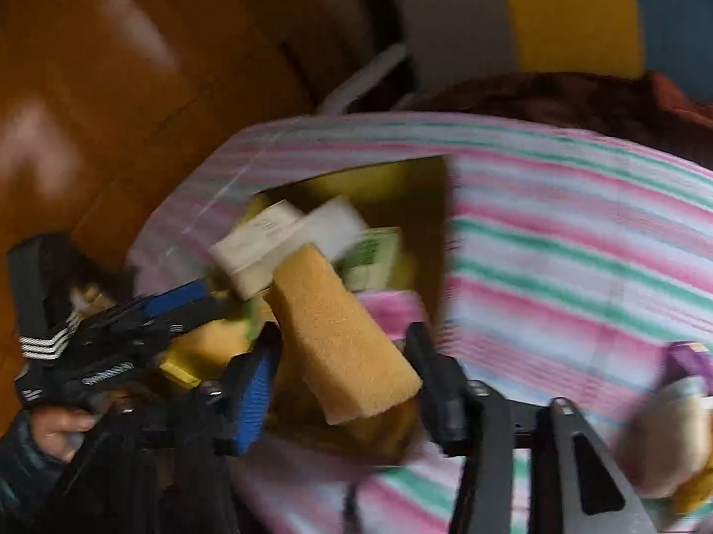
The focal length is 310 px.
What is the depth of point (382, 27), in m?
0.920
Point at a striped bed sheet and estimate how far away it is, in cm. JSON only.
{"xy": [597, 250], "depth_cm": 20.5}
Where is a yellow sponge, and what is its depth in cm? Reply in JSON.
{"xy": [353, 369], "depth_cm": 8.5}
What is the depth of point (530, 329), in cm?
19.9
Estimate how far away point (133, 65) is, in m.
0.670
